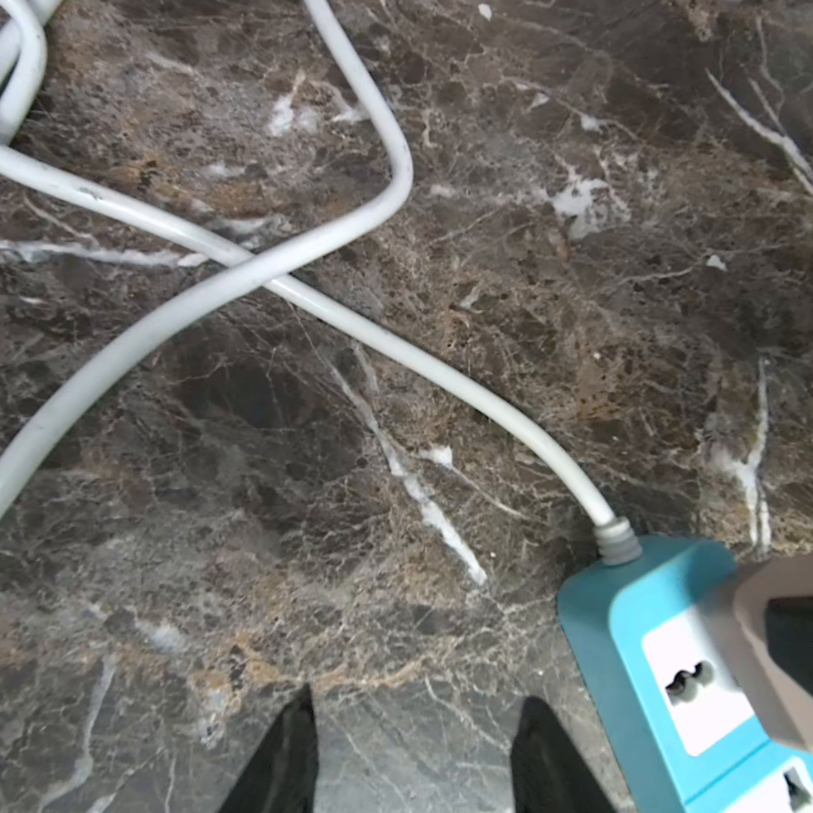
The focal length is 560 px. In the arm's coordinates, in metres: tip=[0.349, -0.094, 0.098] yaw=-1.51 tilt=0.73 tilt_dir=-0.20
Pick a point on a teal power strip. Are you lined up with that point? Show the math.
Teal power strip: pixel (742, 806)
Spot straight below the gripper: (347, 644)
Gap right in the picture: about 0.106 m
Gap up in the picture: about -0.039 m
Picture right, in the arm's axes = (cos(yaw), sin(yaw)) = (cos(-1.51), sin(-1.51)) = (0.061, -0.998)
Picture up, in the arm's axes = (-sin(yaw), cos(yaw)) = (0.998, 0.061)
Move = gap right * picture right + gap up * picture up = 0.106 * (0.061, -0.998) + (-0.039) * (0.998, 0.061) = (-0.032, -0.108) m
Target = tip + move = (0.349, -0.094) + (-0.032, -0.108) = (0.317, -0.202) m
Length of the move = sqrt((-0.032)^2 + (-0.108)^2) = 0.113 m
Lined up (within 0.02 m)? 0.113 >= 0.02, so no
